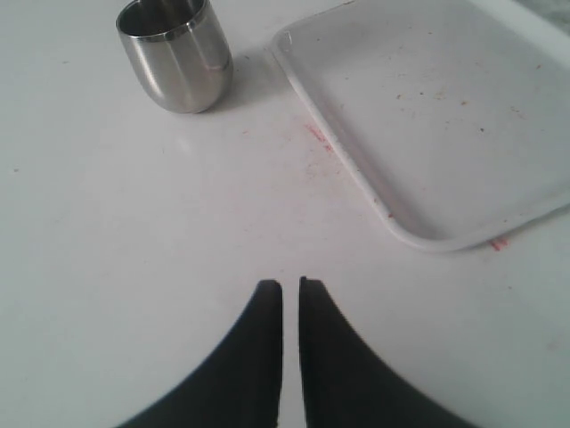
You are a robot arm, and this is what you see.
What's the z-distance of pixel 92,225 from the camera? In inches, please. 15.8
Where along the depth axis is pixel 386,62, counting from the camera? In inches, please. 19.6
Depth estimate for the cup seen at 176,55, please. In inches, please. 16.9
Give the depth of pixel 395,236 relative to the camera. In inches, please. 13.3
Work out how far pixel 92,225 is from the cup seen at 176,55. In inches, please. 7.1
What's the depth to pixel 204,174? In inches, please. 16.8
